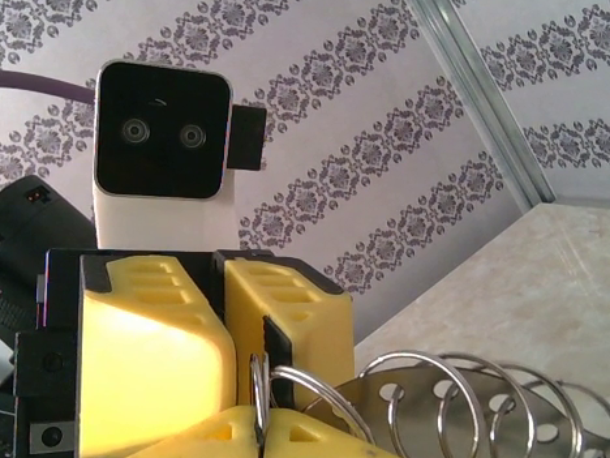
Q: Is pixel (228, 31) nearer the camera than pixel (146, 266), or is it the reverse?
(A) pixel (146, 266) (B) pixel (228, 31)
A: (A) pixel (146, 266)
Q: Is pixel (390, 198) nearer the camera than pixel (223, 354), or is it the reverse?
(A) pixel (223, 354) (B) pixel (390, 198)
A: (A) pixel (223, 354)
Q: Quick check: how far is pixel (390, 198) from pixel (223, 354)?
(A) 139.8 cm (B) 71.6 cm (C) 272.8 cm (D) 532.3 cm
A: (B) 71.6 cm
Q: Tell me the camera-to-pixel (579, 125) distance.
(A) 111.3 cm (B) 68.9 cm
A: (B) 68.9 cm
